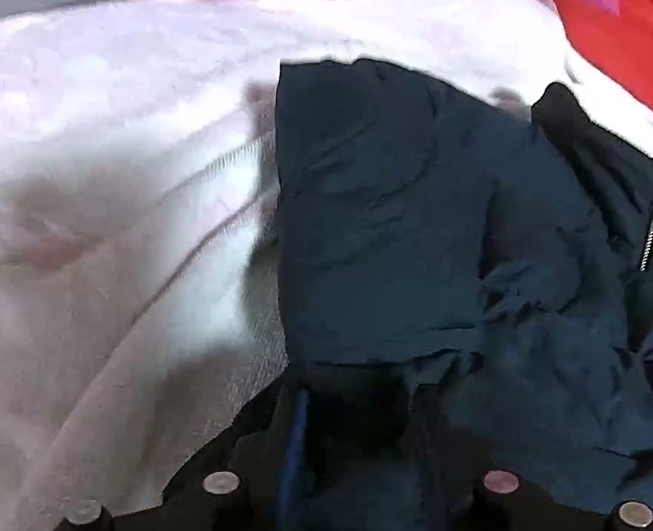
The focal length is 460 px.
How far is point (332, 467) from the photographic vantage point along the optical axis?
128 mm

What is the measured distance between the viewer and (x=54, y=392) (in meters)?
0.133

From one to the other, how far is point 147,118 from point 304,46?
13.6 cm

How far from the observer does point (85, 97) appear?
215mm

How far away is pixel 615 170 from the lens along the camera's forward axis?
0.254m

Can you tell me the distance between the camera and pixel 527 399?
13.6cm

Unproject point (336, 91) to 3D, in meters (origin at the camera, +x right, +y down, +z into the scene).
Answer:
(0.004, -0.078, 0.194)

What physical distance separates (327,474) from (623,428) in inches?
4.34

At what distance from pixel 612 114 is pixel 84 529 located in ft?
1.833

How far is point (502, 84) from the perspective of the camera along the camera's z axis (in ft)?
1.216

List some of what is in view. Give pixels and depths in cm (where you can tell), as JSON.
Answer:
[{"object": "red cushion", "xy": [651, 4], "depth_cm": 50.7}, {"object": "crumpled navy blue jacket", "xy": [467, 255]}]

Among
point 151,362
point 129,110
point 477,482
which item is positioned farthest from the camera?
point 129,110

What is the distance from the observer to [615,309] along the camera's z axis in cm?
17.1

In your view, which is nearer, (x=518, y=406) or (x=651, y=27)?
(x=518, y=406)

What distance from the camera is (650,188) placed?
0.802 ft

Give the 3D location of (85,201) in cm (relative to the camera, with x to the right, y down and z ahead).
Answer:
(-10.6, -2.8, 17.9)

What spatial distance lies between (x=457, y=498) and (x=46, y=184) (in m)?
0.202

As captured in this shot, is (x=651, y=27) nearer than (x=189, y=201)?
No
